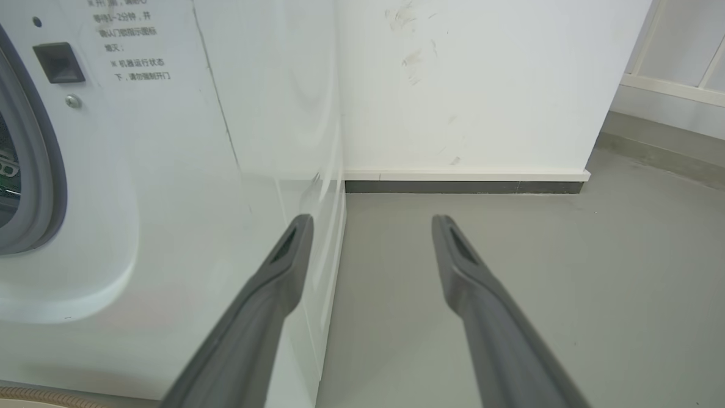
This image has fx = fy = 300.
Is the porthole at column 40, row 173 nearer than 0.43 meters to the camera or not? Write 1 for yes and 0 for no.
1

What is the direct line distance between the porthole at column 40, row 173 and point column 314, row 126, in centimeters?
26.8 centimeters

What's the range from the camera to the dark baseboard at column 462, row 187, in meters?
0.878 meters

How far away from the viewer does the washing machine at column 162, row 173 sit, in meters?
0.187 meters

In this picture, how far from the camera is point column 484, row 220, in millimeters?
797 millimeters

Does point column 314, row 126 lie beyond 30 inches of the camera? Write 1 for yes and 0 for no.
0

